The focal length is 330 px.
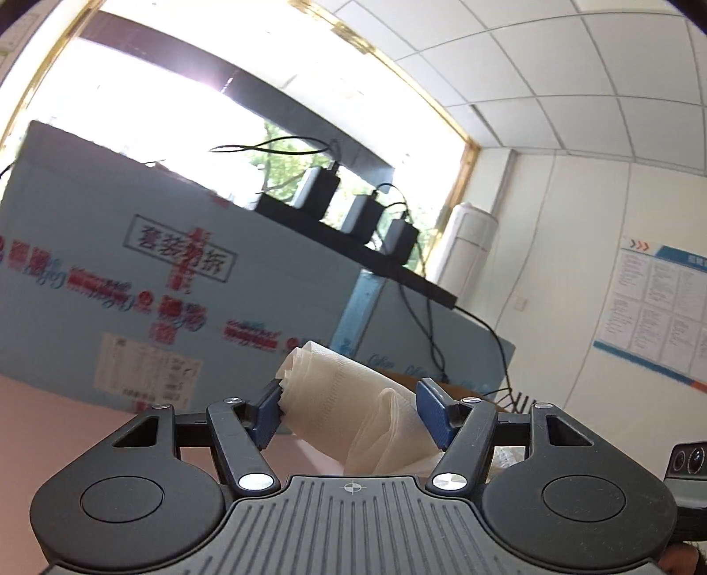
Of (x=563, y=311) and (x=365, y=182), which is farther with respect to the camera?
(x=365, y=182)

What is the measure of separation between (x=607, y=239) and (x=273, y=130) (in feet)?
11.047

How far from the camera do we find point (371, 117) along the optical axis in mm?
3012

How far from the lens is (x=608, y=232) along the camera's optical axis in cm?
166.5

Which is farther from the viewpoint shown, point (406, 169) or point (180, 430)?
point (406, 169)

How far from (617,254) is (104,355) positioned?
2387 mm

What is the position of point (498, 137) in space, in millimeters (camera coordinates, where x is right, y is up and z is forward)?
(1198, 1398, 2301)

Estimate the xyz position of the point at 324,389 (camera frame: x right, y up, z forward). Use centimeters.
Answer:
(-1.3, -3.8, 14.5)

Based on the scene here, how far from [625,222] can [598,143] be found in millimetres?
605

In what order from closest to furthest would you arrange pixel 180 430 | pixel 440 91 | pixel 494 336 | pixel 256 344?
pixel 180 430 < pixel 256 344 < pixel 494 336 < pixel 440 91

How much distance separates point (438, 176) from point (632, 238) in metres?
1.938

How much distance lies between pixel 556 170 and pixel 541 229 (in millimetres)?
543

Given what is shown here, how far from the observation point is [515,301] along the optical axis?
2.044 meters

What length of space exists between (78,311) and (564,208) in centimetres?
254.4

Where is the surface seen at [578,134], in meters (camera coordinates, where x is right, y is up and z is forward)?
(1.585, 1.211, 1.700)

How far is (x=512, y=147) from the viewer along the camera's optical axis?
2331 mm

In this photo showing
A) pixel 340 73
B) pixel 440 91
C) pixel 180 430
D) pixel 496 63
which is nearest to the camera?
pixel 180 430

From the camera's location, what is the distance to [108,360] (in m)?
0.291

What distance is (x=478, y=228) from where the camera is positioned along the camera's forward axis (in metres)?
1.943

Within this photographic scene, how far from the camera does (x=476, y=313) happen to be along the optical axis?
2.209 meters

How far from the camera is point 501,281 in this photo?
215.3 cm

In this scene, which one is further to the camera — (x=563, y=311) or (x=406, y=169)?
(x=406, y=169)

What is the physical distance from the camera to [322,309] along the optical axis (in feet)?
1.452
